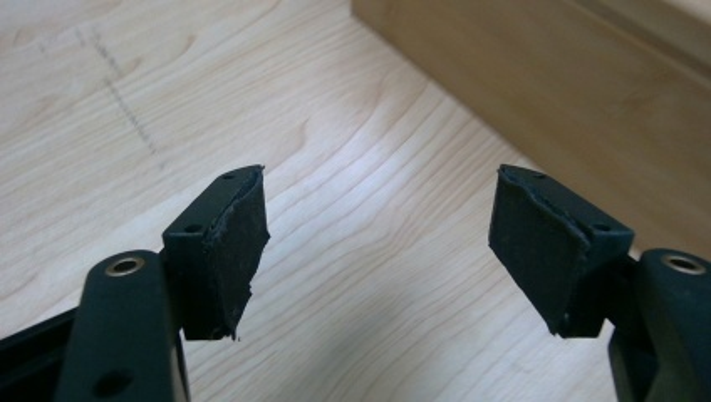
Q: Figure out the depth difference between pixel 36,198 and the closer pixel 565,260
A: 8.8cm
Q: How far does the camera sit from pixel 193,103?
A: 19.4cm
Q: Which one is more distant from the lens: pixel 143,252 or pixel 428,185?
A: pixel 428,185
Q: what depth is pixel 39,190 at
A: 16.6cm
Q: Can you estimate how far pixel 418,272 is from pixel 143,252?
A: 10.8cm
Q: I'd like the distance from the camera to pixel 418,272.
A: 15.4cm
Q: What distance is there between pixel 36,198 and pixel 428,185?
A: 18.1cm
